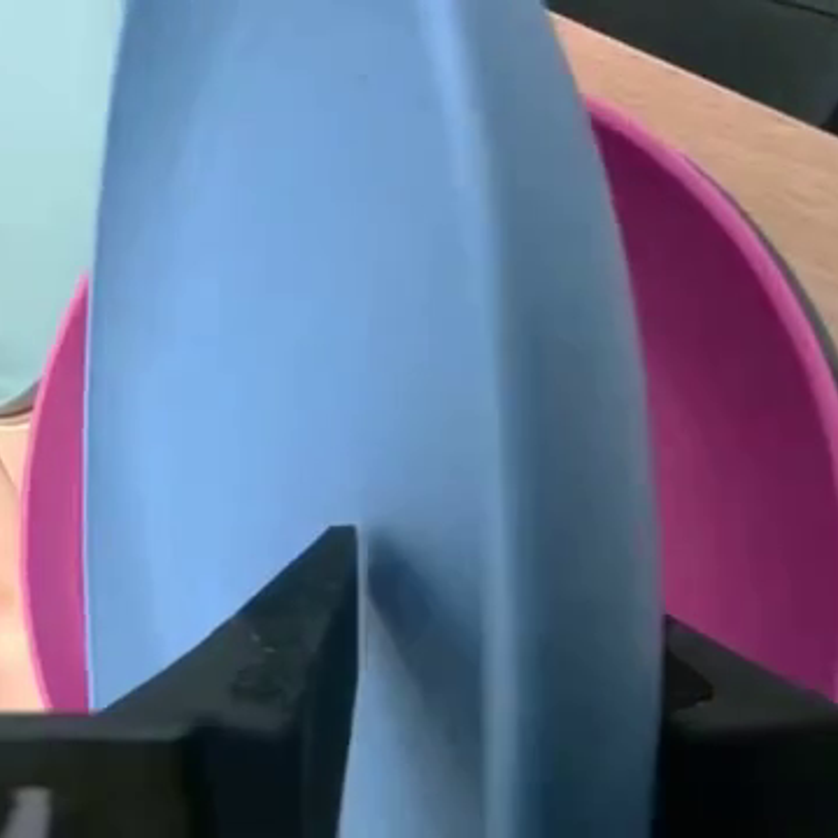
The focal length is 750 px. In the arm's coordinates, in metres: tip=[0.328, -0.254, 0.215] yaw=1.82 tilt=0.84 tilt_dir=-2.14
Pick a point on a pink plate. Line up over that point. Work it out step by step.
Pink plate: at (54, 445)
Going straight down, the gripper lands at: (437, 550)
Gap right in the picture ~ -0.136 m
Gap up in the picture ~ 0.033 m
Picture right, in the arm's axes = (cos(yaw), sin(yaw)) = (cos(1.82), sin(1.82)) = (-0.247, 0.969)
Picture up, in the arm's axes = (-sin(yaw), cos(yaw)) = (-0.969, -0.247)
Move = gap right * picture right + gap up * picture up = -0.136 * (-0.247, 0.969) + 0.033 * (-0.969, -0.247) = (0.002, -0.140) m
New position = tip + move = (0.328, -0.254) + (0.002, -0.140) = (0.330, -0.394) m
Distance to move = sqrt(0.002**2 + (-0.140)**2) = 0.140 m
Lined up before the move (within 0.02 m)? 0.140 >= 0.02, so no
